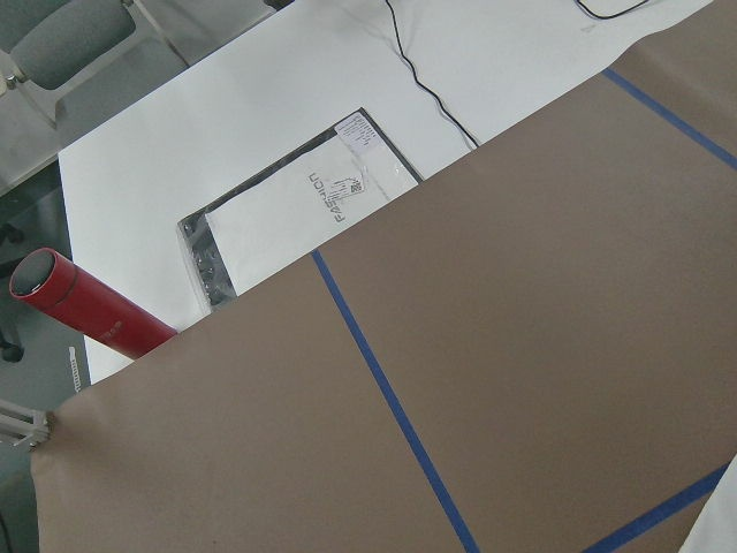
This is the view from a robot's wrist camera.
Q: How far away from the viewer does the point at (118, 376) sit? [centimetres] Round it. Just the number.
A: 64
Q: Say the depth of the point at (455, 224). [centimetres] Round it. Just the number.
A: 59
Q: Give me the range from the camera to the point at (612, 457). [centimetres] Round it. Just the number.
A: 43
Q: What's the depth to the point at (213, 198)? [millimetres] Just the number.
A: 887
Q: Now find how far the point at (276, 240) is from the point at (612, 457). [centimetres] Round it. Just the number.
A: 53
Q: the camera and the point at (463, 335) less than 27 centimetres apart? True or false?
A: false
